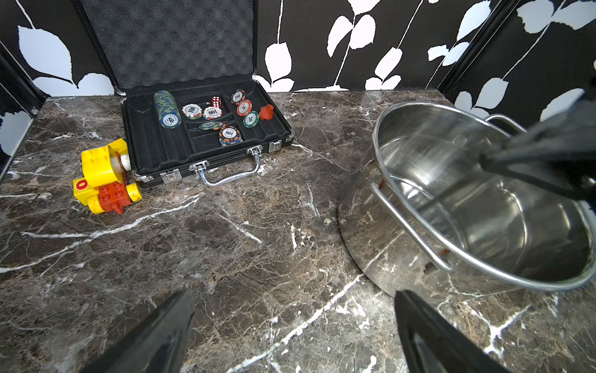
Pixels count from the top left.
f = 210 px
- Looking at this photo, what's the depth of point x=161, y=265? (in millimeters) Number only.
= 293
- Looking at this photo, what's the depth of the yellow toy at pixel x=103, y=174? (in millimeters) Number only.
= 288
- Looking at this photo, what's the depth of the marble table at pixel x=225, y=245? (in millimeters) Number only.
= 323
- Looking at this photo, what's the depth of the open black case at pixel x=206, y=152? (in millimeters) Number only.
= 364
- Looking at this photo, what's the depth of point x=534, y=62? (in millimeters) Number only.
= 582
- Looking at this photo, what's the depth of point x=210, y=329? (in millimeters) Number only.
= 262
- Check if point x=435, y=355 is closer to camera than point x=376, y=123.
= yes
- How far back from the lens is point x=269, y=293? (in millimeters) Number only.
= 296
